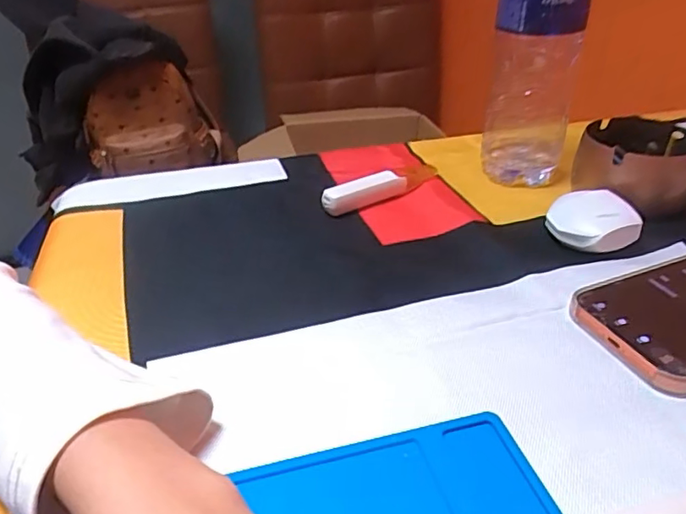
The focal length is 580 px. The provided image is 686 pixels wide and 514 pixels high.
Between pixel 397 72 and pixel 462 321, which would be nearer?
pixel 462 321

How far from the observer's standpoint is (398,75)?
132.6cm

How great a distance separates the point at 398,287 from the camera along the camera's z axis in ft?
1.173

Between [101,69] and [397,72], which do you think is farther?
[397,72]

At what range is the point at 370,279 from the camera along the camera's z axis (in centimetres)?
36.5

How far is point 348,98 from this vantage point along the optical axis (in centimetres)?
131.4

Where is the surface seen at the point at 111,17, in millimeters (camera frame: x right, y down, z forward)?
(-444, -459, 1107)

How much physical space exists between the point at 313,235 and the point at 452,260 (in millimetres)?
108

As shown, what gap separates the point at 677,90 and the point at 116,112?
881 millimetres

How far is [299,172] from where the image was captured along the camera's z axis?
0.513m

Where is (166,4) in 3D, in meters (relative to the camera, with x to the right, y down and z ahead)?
(-0.377, -0.539, 1.234)

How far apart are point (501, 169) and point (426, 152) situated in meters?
0.083

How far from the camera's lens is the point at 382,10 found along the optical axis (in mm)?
1274

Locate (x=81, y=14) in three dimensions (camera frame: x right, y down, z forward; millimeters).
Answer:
(-495, -459, 1096)

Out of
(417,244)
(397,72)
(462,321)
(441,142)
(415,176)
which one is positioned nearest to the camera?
(462,321)

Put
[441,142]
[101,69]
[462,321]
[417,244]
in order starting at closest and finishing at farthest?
[462,321] < [417,244] < [441,142] < [101,69]

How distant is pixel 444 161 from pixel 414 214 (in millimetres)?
112

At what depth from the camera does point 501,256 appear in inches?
15.27

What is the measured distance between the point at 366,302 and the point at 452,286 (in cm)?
5.7

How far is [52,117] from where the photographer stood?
1.064m

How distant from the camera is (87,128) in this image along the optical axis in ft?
3.453

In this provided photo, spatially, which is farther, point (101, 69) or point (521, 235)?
point (101, 69)

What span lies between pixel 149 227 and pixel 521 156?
1.018 feet
